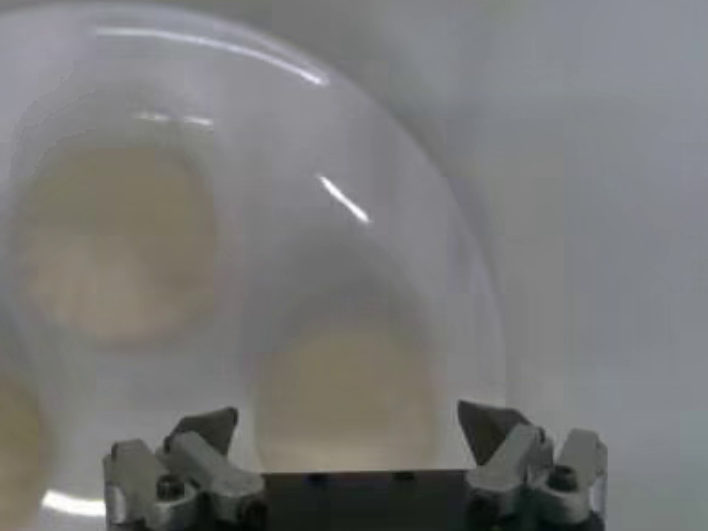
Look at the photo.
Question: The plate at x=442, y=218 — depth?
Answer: 27.5 cm

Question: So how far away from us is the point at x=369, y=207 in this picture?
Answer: 27.5 cm

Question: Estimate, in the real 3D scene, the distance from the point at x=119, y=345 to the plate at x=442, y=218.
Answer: 15.4 cm

